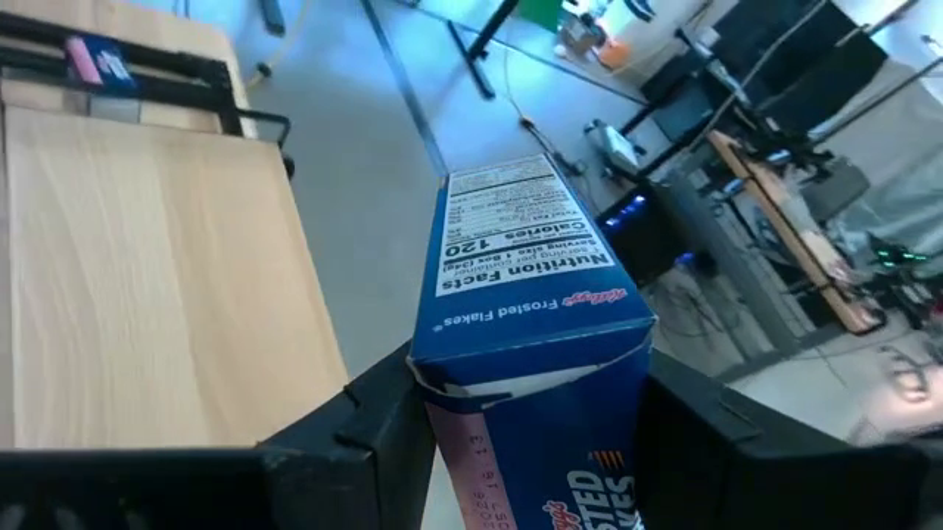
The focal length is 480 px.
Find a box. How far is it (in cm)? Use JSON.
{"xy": [528, 359], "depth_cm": 7.3}
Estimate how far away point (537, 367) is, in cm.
7.4
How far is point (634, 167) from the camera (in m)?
3.562
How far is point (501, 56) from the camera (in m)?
3.636
